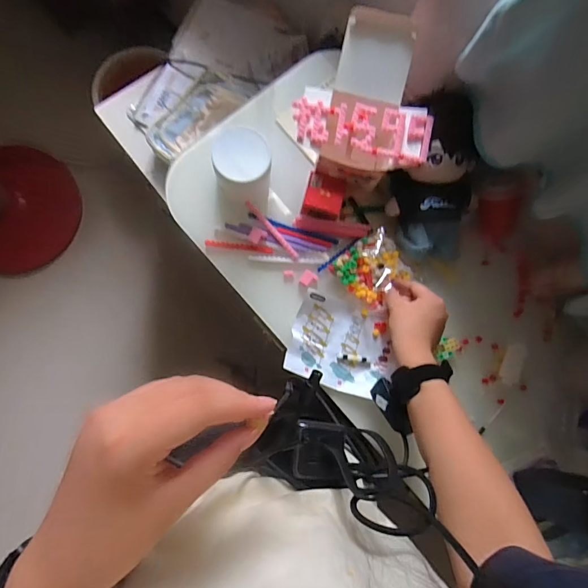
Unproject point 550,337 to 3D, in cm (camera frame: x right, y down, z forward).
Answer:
(37.8, 6.4, 57.3)

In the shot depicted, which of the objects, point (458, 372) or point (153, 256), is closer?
point (458, 372)

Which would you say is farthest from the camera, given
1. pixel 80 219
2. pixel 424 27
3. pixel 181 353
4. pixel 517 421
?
pixel 181 353

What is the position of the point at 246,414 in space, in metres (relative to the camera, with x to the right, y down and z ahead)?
(-0.026, 0.066, 0.213)

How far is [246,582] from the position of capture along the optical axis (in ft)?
0.73

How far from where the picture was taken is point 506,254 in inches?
22.81

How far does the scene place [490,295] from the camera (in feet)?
1.92

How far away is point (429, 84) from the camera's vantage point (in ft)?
1.65

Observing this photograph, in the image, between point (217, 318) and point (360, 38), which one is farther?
point (217, 318)

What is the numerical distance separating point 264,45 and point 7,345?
1.31 m

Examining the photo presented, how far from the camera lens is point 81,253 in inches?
53.57

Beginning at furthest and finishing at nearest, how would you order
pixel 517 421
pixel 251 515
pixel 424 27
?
1. pixel 517 421
2. pixel 424 27
3. pixel 251 515

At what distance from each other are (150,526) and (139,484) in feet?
0.09

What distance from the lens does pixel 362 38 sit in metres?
0.49

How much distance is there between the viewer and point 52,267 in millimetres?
1361

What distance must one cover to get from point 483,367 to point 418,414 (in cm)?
21.1

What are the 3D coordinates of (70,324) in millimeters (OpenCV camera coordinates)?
(-819, 113, 1431)

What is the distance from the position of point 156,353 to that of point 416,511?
1341 millimetres

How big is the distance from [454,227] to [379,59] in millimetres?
245

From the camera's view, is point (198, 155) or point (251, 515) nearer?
point (251, 515)

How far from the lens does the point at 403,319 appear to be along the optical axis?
486mm

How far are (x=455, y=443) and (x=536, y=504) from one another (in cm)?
25.5

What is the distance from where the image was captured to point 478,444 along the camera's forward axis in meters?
0.37
